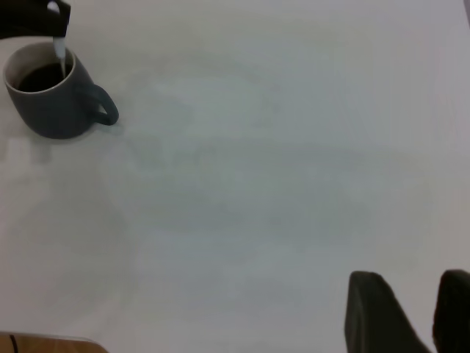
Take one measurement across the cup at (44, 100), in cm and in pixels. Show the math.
True span ≈ 9.5 cm
Opposite edges: (21, 116), (87, 72)
Apparent span = sqrt((87 - 21)^2 + (116 - 72)^2) = 79 px
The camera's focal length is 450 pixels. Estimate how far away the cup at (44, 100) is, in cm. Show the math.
Distance from the camera = focal length * true span / apparent span = 450 * 9.5 / 79 = 54.1 cm
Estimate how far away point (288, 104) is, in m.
0.60
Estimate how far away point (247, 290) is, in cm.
47.8
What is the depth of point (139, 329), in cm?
45.8
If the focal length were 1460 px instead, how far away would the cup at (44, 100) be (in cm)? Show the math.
Distance from the camera = focal length * true span / apparent span = 1460 * 9.5 / 79 = 175.6 cm
